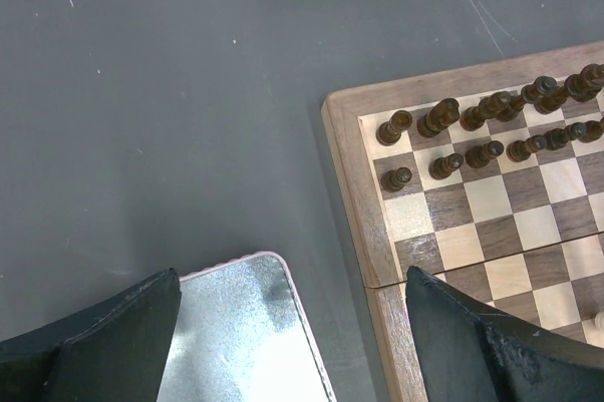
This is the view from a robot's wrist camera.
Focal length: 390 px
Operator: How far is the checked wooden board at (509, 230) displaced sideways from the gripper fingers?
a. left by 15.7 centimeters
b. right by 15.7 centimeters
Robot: b.
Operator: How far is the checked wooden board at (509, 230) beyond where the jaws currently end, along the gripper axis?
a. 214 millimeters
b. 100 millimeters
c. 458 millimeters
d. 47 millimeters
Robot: b.
